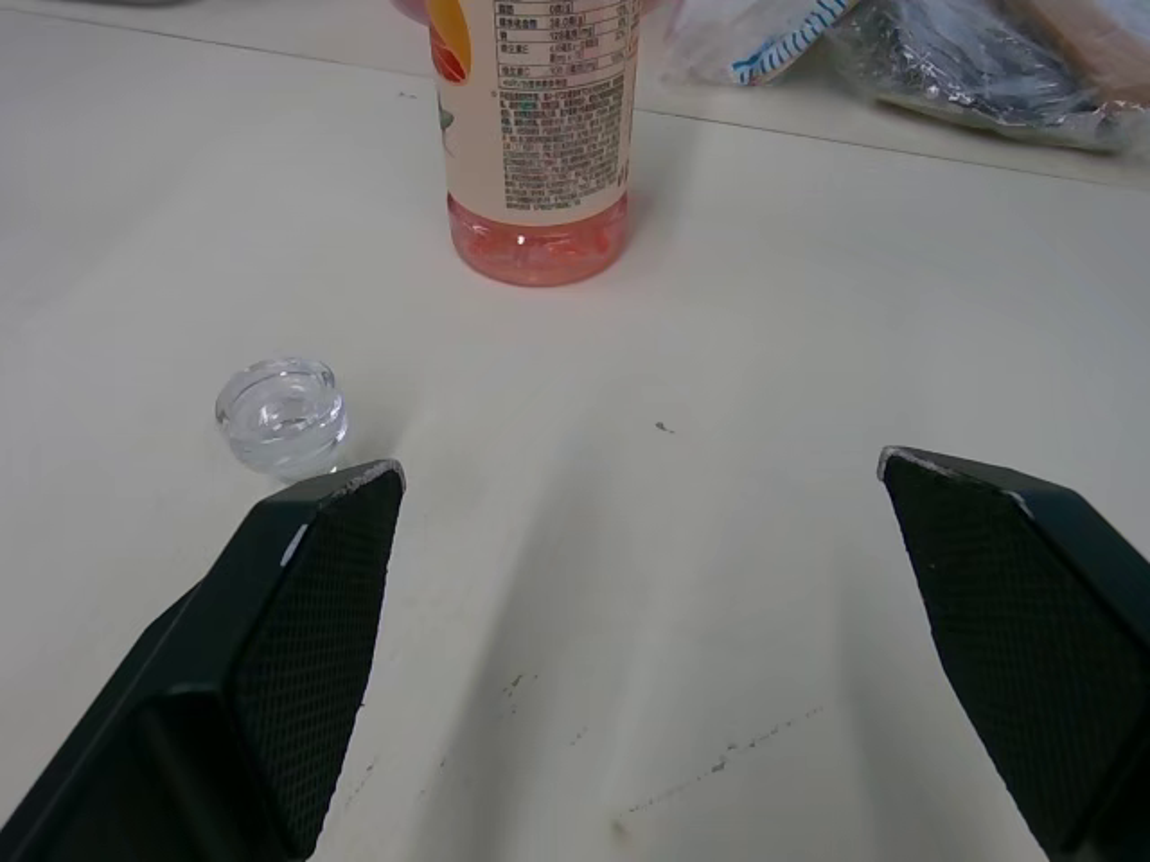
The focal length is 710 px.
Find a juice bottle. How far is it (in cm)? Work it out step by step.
Pixel: (536, 135)
Endpoints: (442, 143), (629, 143)
Span in pixels = 629 − 442 = 187 px
Real span ≈ 5.7 cm
Depth = focal length × real span ÷ span in pixels = 710 × 5.7 ÷ 187 = 21.6 cm
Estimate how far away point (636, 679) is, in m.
0.148
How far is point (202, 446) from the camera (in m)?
0.185
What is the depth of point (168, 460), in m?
0.182
